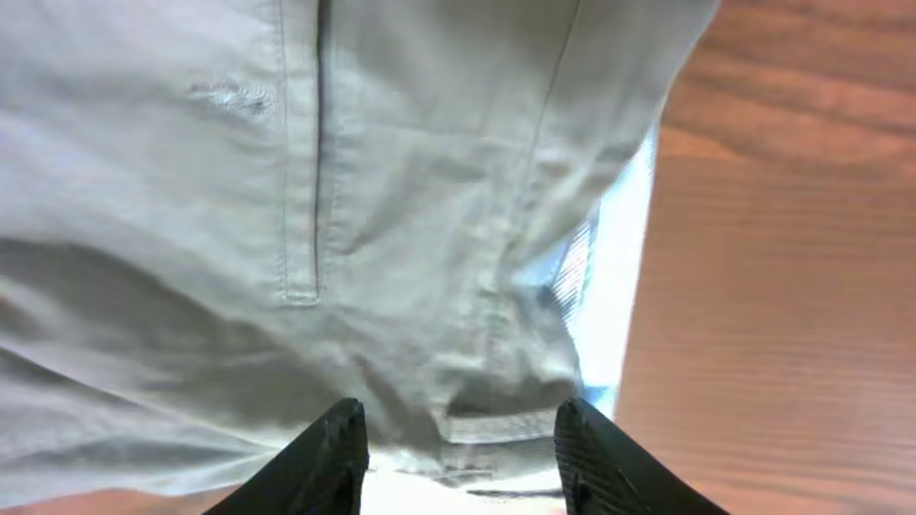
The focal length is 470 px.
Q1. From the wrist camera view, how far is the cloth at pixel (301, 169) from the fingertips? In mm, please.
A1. Looks like 112 millimetres.

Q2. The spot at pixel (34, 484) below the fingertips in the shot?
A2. Yes.

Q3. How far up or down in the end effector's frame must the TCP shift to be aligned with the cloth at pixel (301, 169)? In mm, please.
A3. The gripper should go 27 millimetres up.

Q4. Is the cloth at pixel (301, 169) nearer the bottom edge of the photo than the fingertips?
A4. No.

